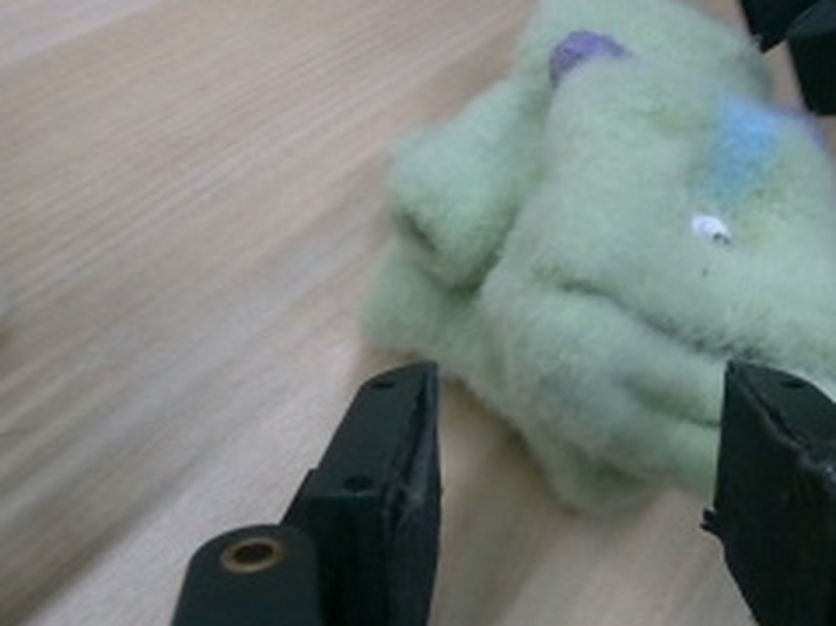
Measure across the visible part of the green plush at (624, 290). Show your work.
Physical span ~ 7.4 cm
Edge pixels: (503, 415), (794, 117)
Span in the image = sqrt((794 - 503)**2 + (415 - 117)**2) = 417 px
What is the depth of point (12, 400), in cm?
12.3
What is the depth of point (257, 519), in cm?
12.5
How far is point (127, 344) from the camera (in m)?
0.13
